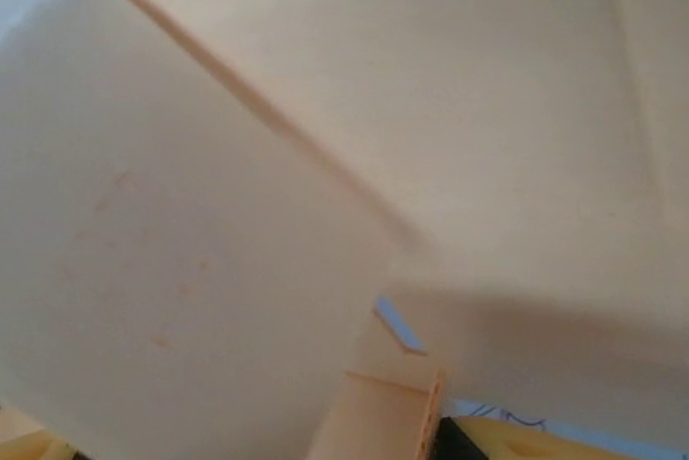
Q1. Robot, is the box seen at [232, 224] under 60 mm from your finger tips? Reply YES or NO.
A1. YES

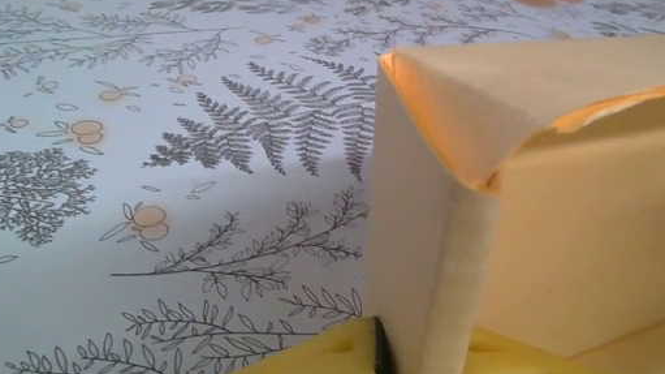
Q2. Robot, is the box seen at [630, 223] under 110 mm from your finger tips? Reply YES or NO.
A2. YES

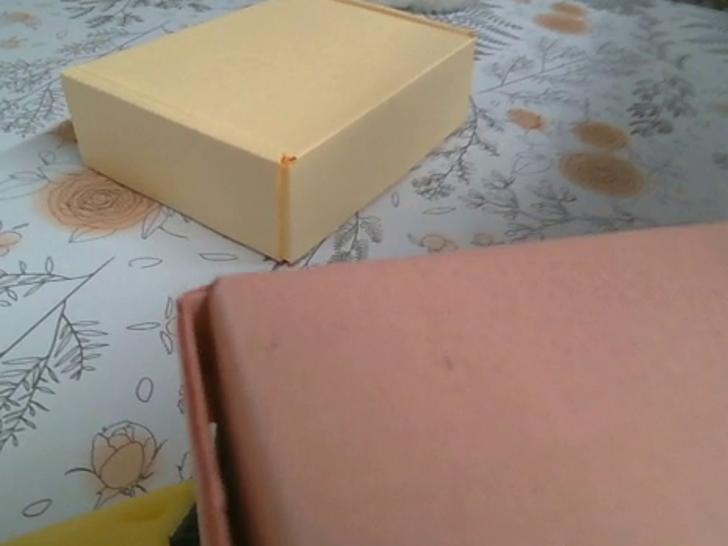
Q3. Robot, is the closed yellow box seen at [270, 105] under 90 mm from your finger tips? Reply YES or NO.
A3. NO

